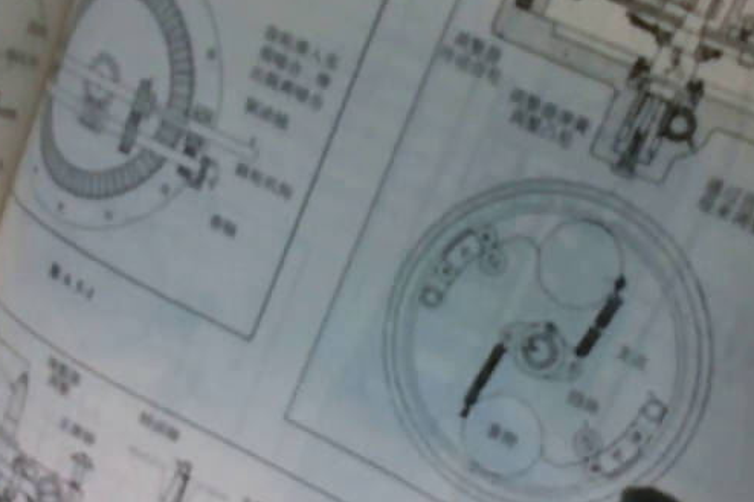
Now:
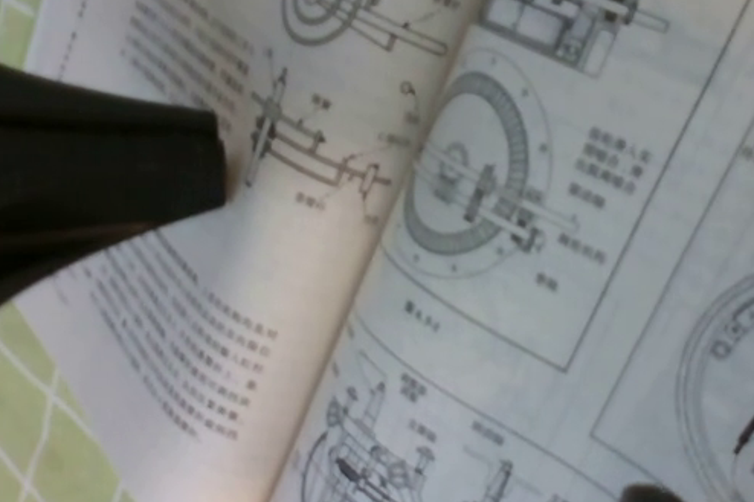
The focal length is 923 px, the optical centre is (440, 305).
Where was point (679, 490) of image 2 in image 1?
[399, 470]
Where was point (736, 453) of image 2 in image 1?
[463, 417]
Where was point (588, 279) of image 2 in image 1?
[273, 220]
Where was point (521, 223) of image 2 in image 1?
[189, 152]
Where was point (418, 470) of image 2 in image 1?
[74, 484]
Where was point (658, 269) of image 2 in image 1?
[355, 201]
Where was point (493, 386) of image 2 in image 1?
[162, 365]
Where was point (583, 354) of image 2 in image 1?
[271, 314]
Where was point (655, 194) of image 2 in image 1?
[347, 108]
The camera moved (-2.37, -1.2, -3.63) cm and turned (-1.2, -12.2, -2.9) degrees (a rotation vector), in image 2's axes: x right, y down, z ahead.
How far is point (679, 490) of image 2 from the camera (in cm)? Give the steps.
Match in image 1: (399, 470)
Lens distortion: small
Corrected for the turn = (399, 470) rotated by (1.2, 12.2, 2.9) degrees = (589, 455)
Shift in x = 589 - 679 = -90 px
Pixels from centre = 589 - 440 = 149 px
Depth = (focal length * move right - pixels from centre * move ahead) / shift = (923 * (-2.37) - 149 * (-3.63)) / (-90) = (-2187.51 - (-540.87)) / (-90) = -1646.64 / (-90) = 18.3 cm
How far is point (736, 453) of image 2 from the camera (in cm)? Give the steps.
Match in image 1: (463, 417)
Lens distortion: small
Corrected for the turn = (463, 417) rotated by (1.2, 12.2, 2.9) degrees = (658, 406)
Shift in x = 658 - 736 = -78 px
Pixels from centre = 658 - 440 = 218 px
Depth = (focal length * move right - pixels from centre * move ahead) / shift = (923 * (-2.37) - 218 * (-3.63)) / (-78) = (-2187.51 - (-791.34)) / (-78) = -1396.17 / (-78) = 17.9 cm
